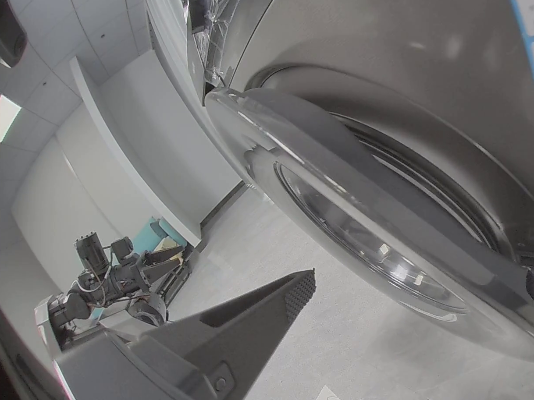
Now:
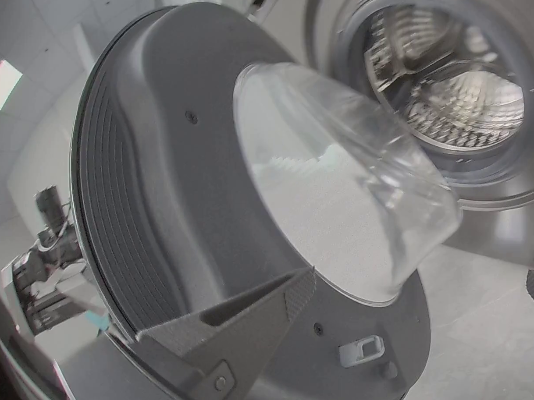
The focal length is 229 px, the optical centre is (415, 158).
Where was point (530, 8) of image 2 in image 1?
[477, 193]
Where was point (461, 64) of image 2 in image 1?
hidden
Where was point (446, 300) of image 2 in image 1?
[429, 364]
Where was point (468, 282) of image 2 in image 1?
[452, 348]
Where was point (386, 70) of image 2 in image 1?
hidden
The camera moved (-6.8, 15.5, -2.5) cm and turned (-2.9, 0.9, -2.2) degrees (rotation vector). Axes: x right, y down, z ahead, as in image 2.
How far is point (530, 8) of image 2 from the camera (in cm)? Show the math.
Match in image 1: (477, 193)
Lens distortion: too large to triangulate
Estimated depth ≈ 17.4 cm
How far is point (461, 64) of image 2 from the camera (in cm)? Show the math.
Match in image 1: hidden, so can't triangulate
Estimated depth ≈ 55.4 cm
